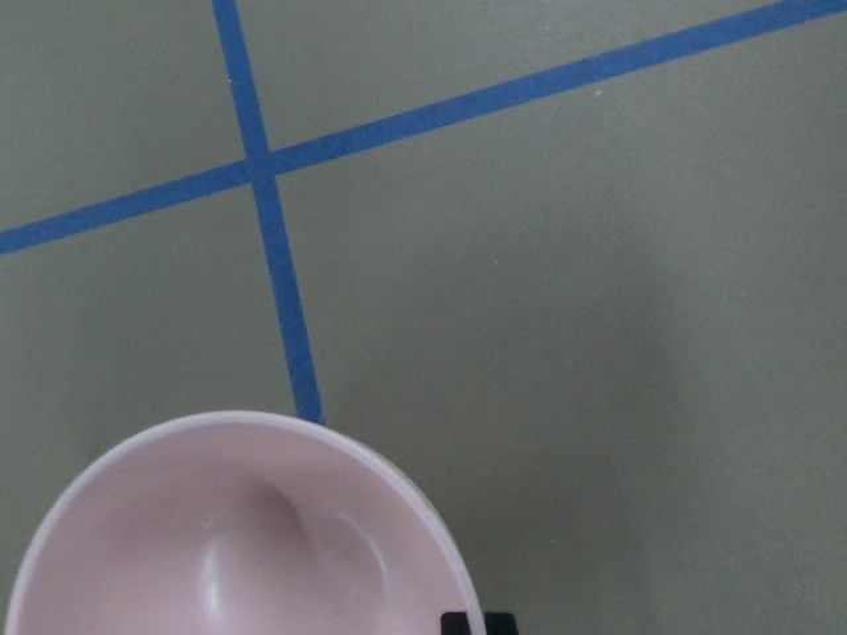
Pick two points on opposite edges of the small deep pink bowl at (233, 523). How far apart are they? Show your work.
Physical span ~ 10.9 cm
Edge pixels: (43, 523), (442, 523)
Span in the image = 442 - 43 = 399 px
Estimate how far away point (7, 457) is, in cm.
24.2
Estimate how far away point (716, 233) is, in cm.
20.9
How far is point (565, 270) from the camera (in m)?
0.216
